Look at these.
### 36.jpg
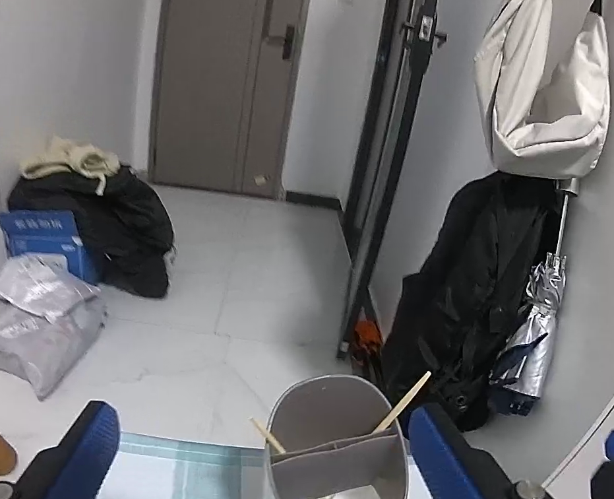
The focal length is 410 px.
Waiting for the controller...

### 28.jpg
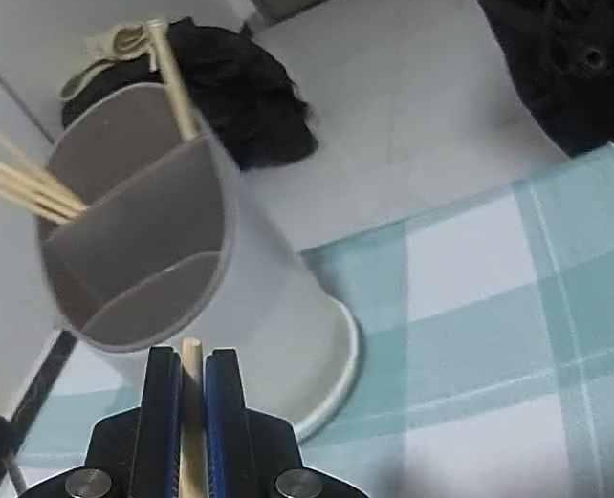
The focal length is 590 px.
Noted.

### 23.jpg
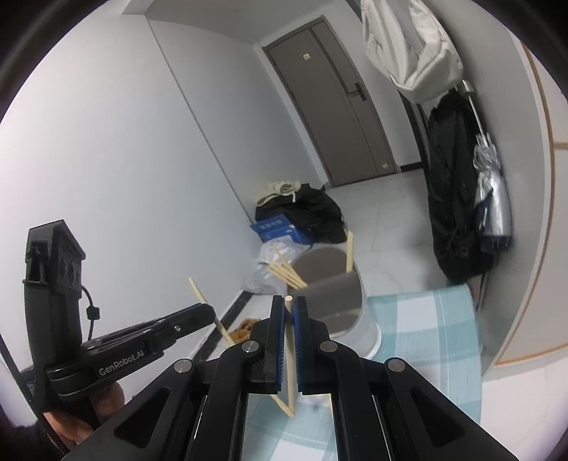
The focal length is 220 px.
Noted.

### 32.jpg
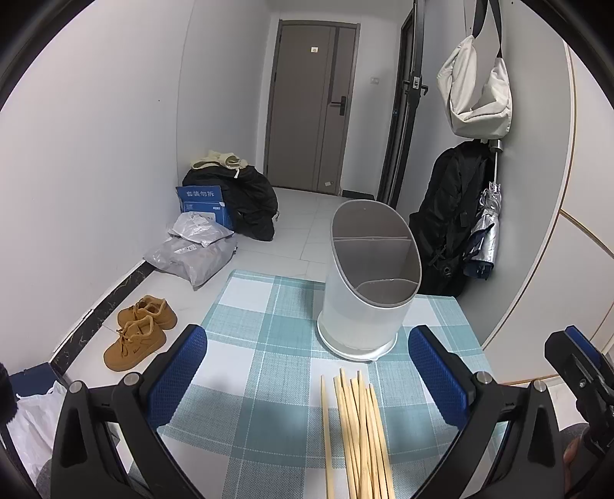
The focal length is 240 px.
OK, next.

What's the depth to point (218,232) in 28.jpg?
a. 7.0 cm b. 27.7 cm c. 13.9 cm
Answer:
b
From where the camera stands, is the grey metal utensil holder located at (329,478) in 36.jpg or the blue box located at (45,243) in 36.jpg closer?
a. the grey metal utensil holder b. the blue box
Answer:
a
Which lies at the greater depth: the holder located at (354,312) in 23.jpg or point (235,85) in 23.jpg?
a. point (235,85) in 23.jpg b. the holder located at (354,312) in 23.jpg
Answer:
a
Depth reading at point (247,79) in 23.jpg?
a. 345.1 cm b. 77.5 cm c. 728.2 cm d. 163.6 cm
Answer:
d
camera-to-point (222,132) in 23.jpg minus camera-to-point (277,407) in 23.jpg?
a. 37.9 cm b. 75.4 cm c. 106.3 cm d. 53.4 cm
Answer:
c
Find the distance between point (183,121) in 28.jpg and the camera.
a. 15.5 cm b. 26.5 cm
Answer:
b
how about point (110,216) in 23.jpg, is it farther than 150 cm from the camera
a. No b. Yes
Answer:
a
